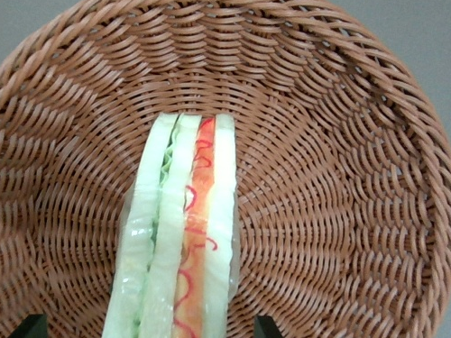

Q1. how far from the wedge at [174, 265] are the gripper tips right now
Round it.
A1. 3 centimeters

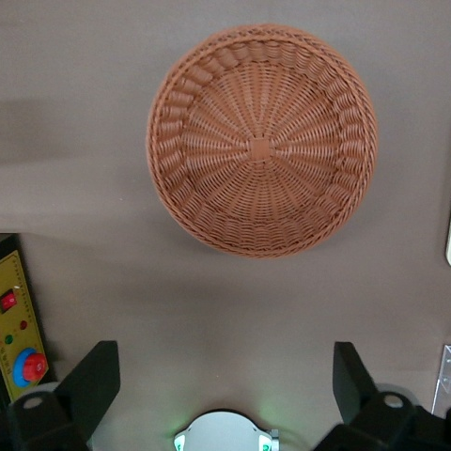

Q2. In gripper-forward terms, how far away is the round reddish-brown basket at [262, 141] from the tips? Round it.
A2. 36 centimeters

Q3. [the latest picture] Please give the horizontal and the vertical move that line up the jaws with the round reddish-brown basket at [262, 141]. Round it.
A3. 2 centimeters to the right; 12 centimeters up

